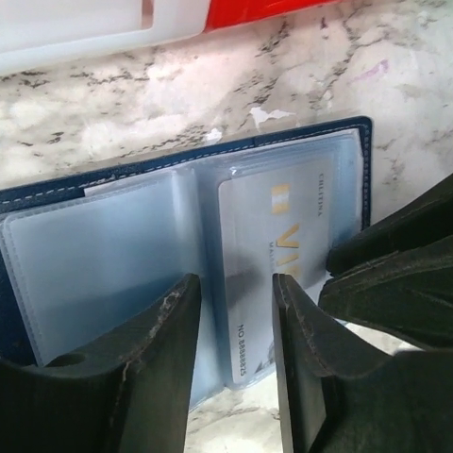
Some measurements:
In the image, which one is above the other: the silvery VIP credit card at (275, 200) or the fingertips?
the silvery VIP credit card at (275, 200)
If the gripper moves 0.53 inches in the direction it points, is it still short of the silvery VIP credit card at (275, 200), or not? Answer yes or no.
yes
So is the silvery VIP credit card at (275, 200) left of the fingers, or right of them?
right
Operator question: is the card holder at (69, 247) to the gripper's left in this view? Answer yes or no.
yes
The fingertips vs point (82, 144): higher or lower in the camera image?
lower
